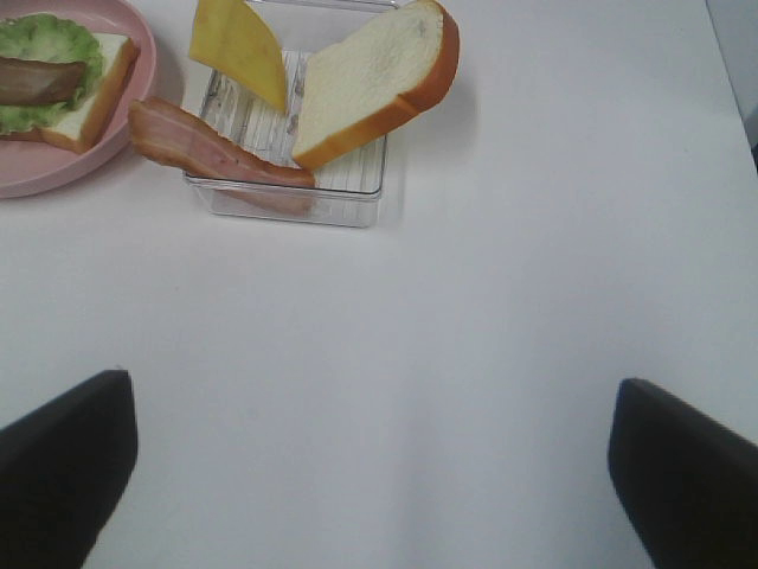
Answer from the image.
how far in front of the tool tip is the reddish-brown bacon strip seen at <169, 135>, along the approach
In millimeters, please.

282 millimeters from the fingertips.

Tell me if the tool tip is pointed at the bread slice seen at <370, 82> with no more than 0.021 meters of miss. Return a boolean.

False

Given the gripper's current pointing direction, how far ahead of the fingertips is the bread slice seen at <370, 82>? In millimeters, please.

316 millimeters or so.

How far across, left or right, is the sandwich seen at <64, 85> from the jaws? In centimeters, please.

Looks like 21.8 centimeters to the left.

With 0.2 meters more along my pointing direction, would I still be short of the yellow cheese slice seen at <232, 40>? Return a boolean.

True

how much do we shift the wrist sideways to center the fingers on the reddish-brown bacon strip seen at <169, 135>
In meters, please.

For the reddish-brown bacon strip seen at <169, 135>: 0.126 meters to the left.

